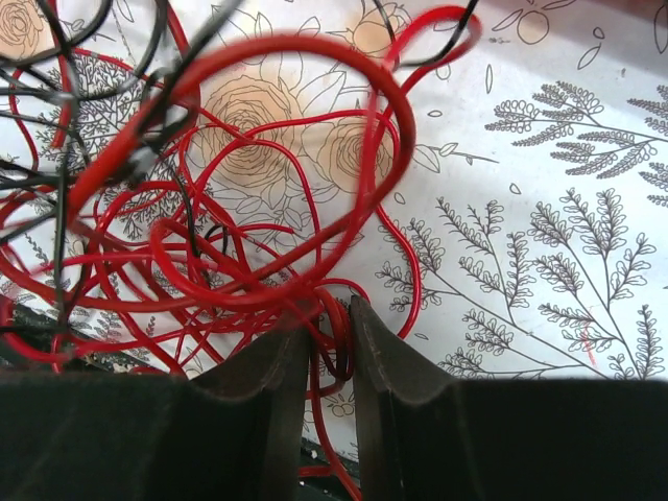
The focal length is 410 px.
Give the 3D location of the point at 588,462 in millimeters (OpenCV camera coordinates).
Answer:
(19, 15, 30)

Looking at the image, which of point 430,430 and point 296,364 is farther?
point 296,364

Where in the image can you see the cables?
[240, 240]

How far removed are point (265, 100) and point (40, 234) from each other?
0.12m

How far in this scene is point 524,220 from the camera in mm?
135

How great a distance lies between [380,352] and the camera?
93mm

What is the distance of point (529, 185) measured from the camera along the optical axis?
0.13 metres

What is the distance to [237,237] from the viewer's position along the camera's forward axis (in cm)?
15.6

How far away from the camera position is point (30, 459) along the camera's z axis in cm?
3.0

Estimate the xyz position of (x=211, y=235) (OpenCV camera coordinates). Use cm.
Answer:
(-4.7, -0.8, 15.7)

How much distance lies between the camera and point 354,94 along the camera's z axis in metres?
0.14

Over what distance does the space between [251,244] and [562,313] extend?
113 millimetres

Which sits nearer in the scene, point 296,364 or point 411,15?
point 296,364

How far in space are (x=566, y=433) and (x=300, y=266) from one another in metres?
0.13

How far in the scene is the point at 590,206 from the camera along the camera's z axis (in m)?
0.13

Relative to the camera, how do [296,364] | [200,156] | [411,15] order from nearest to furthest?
[296,364], [411,15], [200,156]

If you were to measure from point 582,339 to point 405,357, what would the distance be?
0.09 meters

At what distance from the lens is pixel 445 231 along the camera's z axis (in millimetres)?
141
